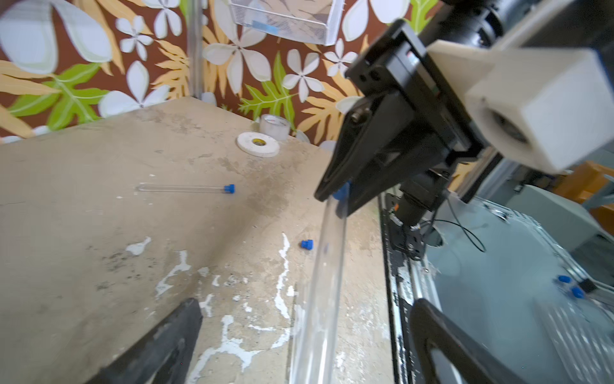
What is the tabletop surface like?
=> It is a worn tan-brown surface with pale, irregular chipped patches.
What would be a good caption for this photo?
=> Robot gripper holding a clear tube
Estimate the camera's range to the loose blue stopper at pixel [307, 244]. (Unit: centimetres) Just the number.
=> 38.4
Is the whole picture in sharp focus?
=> No, parts of it are blurry
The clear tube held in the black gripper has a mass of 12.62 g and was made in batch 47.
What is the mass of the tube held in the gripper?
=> 12.62 g
